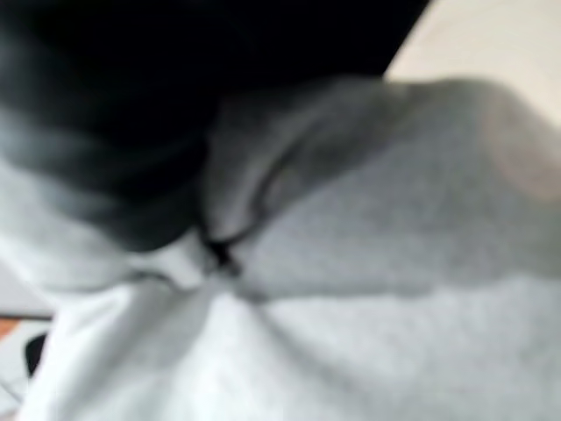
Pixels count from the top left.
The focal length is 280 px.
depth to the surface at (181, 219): 71 mm.
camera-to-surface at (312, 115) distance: 68 mm.
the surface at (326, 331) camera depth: 69 mm.
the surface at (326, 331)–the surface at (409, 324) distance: 20 mm.
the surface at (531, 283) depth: 61 mm.
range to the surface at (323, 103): 68 mm.
